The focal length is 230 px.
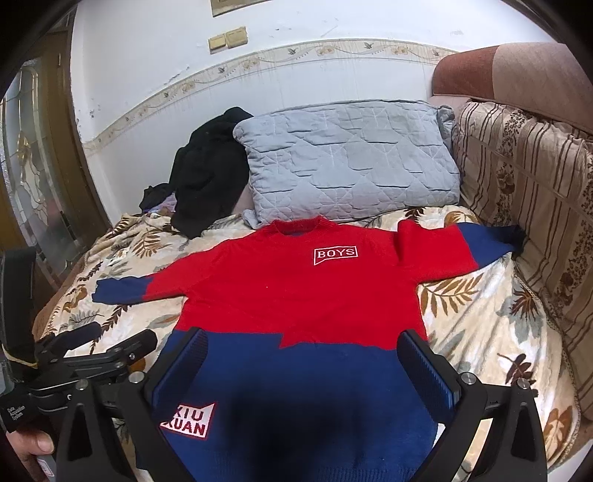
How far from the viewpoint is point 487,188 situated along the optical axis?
0.392 metres

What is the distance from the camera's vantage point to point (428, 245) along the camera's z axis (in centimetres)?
37.7

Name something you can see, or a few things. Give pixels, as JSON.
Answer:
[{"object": "striped beige-and-brown floral cushion", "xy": [526, 193]}, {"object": "floral border strip", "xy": [259, 59]}]

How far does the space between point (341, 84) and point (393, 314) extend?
0.827 metres

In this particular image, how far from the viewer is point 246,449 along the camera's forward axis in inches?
7.04

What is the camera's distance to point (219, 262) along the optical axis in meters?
0.469

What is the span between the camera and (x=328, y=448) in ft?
0.565

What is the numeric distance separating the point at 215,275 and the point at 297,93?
740mm

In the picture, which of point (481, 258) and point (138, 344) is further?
point (481, 258)

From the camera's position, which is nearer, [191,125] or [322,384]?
[322,384]

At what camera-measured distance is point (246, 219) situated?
572 millimetres

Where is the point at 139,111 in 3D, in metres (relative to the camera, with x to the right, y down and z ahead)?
(-0.797, -0.742, 0.727)

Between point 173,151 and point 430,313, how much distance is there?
45.24 inches

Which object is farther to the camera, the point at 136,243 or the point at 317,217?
the point at 136,243

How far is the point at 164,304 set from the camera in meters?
0.393

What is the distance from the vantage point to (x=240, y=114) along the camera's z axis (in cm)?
68.0

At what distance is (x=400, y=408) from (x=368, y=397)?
38 mm

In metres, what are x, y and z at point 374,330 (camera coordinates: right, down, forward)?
(0.100, 0.094, 0.287)
